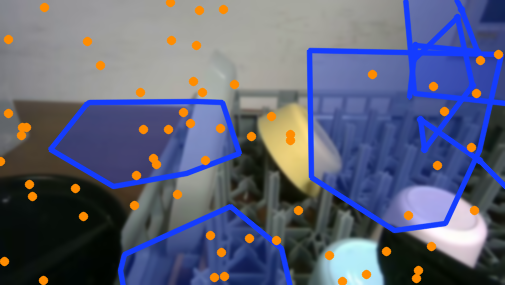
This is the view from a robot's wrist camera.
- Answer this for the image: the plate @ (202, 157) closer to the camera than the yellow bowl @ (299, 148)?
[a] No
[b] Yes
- b
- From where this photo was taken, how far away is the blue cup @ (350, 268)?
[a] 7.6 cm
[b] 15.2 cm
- b
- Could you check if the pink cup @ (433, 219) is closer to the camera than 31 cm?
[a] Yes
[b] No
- a
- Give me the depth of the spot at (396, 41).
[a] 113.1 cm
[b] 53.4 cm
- b
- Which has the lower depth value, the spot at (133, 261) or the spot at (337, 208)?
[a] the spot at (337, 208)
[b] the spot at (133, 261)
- b
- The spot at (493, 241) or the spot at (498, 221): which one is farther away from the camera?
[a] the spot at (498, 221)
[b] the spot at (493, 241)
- a
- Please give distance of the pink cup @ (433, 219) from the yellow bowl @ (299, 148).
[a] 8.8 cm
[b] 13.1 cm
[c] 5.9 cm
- b
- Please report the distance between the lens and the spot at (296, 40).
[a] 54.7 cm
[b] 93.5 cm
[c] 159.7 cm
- a
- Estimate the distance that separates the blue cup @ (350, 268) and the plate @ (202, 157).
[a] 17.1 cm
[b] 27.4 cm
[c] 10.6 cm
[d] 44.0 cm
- c
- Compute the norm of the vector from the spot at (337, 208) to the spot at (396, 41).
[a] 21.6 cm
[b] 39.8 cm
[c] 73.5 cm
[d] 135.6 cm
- b
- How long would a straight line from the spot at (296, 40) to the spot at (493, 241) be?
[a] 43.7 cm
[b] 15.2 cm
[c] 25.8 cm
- a
